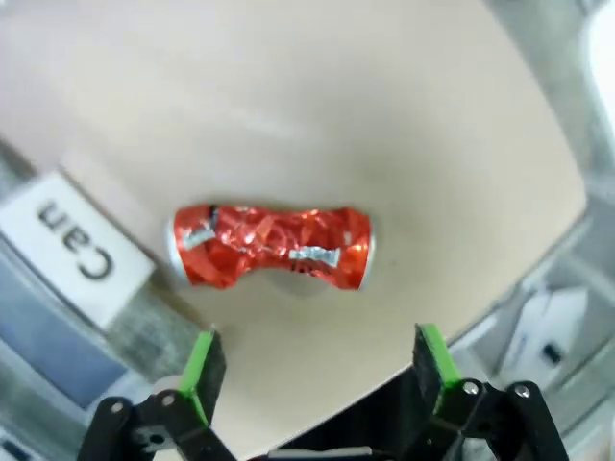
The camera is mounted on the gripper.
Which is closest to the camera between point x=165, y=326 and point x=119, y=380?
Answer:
point x=165, y=326
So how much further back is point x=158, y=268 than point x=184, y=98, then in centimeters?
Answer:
4.1 centimetres
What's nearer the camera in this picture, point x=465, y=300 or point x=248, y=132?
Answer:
point x=248, y=132
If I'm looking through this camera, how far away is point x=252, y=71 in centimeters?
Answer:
21.0 centimetres
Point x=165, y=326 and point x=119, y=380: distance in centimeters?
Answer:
11.7 centimetres
